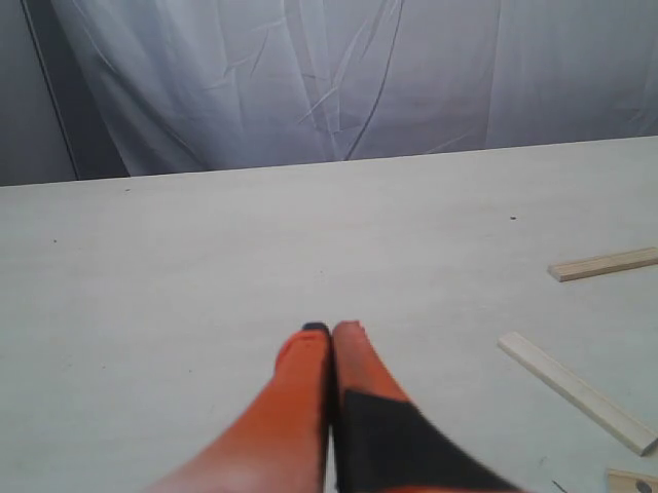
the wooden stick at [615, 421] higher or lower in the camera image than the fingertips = lower
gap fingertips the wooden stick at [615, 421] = 28.3 cm
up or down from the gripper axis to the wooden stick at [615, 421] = down
